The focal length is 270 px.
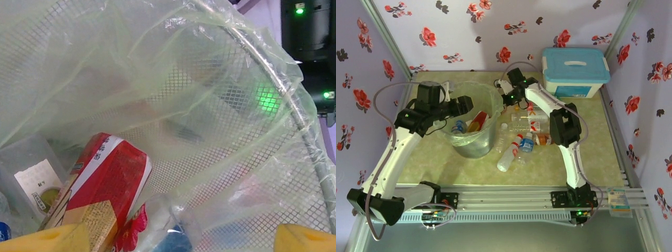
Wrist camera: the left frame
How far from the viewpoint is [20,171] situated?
0.27 m

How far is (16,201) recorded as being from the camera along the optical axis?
0.874 feet

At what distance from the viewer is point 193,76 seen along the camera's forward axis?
6.95 inches

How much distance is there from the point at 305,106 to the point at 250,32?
5.9 cm

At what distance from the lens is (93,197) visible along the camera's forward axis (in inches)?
9.19

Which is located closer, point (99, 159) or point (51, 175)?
point (99, 159)

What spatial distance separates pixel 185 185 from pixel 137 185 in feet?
0.15

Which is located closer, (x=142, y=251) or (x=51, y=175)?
(x=142, y=251)

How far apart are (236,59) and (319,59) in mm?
136

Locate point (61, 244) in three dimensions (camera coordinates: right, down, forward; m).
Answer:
(-0.030, 0.033, 0.074)

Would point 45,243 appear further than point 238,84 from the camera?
No

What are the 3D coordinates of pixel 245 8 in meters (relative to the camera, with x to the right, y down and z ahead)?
(0.172, -0.259, 0.585)

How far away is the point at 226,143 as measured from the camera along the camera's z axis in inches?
8.04

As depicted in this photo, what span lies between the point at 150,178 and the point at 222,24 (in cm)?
18.7

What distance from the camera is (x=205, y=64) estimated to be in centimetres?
16.7

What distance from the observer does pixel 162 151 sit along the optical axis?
10.03 inches

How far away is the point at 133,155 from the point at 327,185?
0.17m

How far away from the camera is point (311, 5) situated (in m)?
0.23

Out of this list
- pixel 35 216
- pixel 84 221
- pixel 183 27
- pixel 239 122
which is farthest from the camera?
pixel 35 216

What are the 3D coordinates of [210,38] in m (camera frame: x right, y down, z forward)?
(0.025, -0.050, 0.153)

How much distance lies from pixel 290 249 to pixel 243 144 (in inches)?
4.75

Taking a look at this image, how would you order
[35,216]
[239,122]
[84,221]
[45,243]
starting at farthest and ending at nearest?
[35,216], [84,221], [239,122], [45,243]

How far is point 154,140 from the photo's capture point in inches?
9.85
